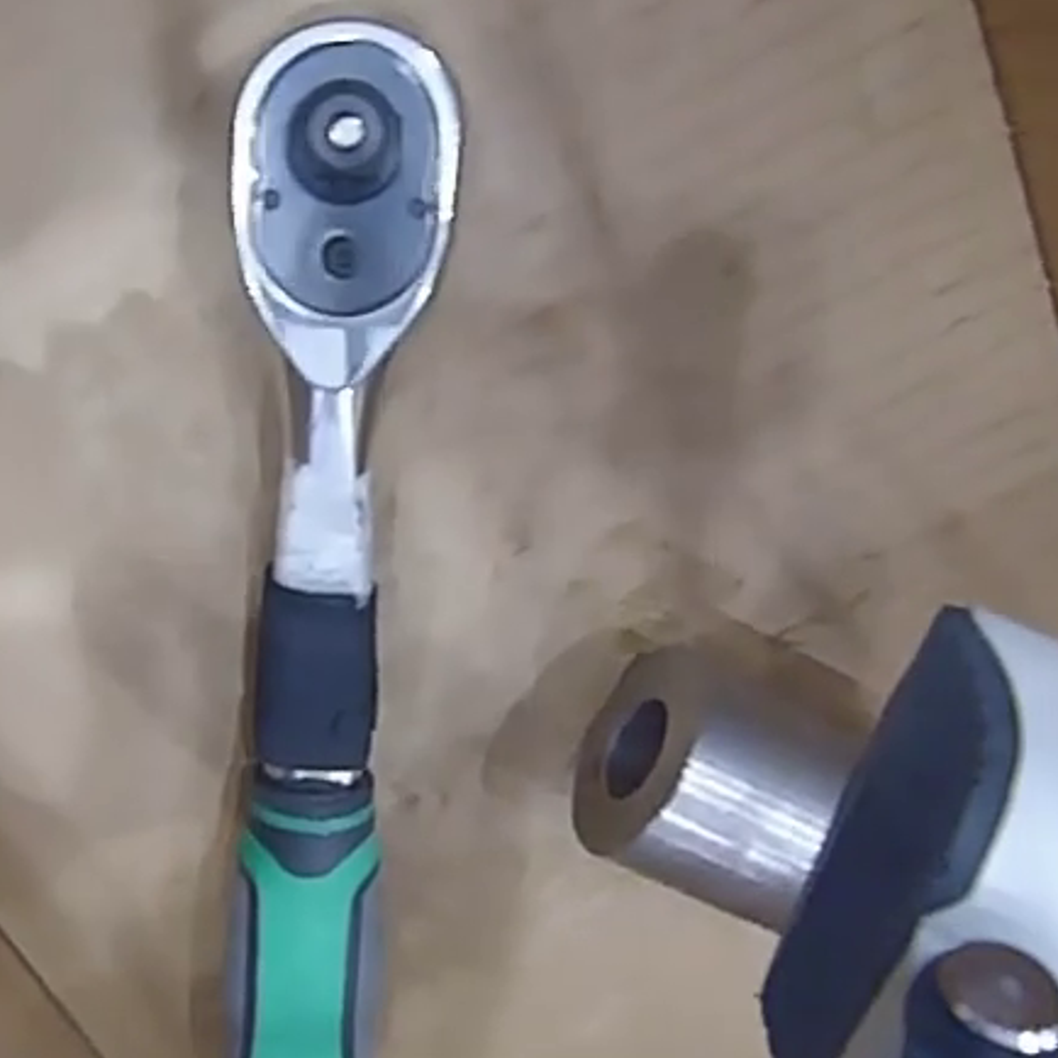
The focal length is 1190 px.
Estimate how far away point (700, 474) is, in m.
0.217
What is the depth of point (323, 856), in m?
0.221
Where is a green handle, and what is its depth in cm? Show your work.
Location: (310, 847)
Opposite edges: (227, 969), (381, 969)
Size in pixels = 381 − 227 = 154 px
Actual size ≈ 3.0 cm
Distance from the camera = focal length × actual size ÷ size in pixels = 1190 × 3.0 ÷ 154 = 23.2 cm
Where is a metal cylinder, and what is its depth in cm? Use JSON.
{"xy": [710, 786], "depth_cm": 19.4}
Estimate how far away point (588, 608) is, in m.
0.227
